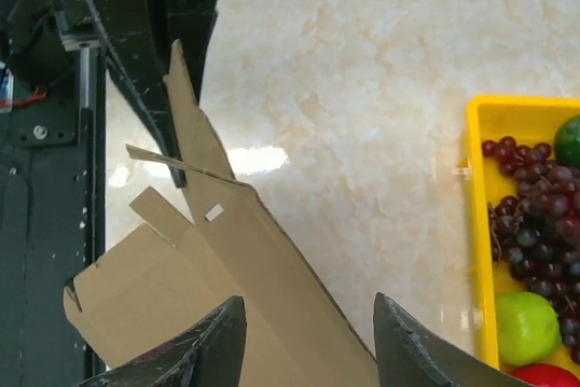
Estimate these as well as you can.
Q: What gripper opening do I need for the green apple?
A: roughly 5.6 cm
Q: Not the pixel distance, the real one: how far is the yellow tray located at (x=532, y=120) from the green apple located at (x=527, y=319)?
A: roughly 23.0 cm
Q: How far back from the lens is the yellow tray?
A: roughly 47.4 cm
